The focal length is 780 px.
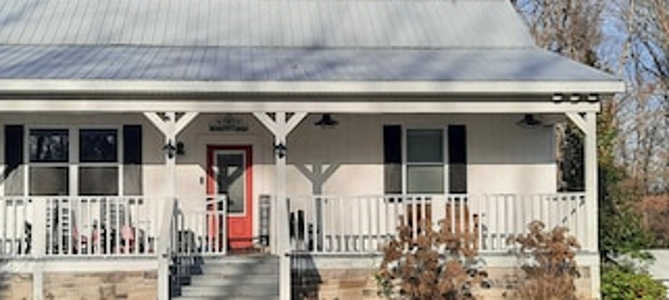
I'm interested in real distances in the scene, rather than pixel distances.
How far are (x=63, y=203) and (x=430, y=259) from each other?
520 cm

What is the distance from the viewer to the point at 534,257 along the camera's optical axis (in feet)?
35.9

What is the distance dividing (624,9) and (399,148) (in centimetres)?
1689

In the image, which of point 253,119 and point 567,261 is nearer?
point 567,261

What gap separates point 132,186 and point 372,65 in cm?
430

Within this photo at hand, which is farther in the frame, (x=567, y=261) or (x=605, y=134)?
(x=605, y=134)

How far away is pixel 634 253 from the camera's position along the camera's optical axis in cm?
1356

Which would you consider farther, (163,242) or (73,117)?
(73,117)

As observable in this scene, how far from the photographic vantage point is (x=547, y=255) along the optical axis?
35.4 feet

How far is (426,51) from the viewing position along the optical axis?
543 inches

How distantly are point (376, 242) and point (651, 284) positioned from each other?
4235 mm

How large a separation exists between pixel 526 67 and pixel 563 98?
0.92 m

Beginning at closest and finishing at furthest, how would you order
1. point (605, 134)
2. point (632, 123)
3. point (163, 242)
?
point (163, 242) → point (605, 134) → point (632, 123)

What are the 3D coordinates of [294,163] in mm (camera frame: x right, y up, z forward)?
(-663, -227, 12821)

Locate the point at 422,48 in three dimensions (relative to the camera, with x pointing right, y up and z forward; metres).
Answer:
(1.55, 1.80, 14.00)

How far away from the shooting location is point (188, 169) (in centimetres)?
1275

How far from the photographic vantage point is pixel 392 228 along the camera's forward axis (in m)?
11.6

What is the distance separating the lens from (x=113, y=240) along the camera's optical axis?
11105 mm

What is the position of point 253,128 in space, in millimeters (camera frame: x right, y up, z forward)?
(-1361, 361, 12903)

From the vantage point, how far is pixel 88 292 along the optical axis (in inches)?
415

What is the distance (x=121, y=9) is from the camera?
14691mm

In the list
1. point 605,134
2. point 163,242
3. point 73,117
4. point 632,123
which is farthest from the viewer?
point 632,123

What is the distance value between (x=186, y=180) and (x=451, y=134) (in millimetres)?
4453
